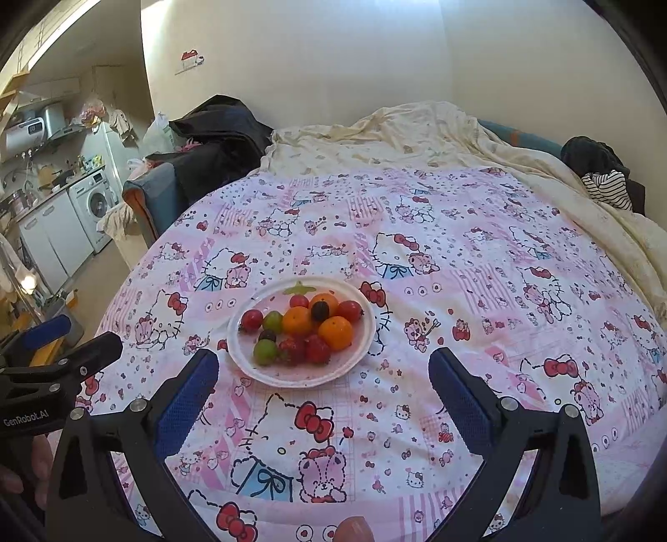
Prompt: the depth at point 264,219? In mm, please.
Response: 605 millimetres from the camera.

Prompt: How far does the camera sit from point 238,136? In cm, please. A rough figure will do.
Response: 106 centimetres.

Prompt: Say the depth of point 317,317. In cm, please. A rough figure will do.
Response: Close to 33 centimetres.

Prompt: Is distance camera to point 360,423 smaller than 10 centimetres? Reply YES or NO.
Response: NO

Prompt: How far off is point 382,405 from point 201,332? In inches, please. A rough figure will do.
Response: Looks like 11 inches.

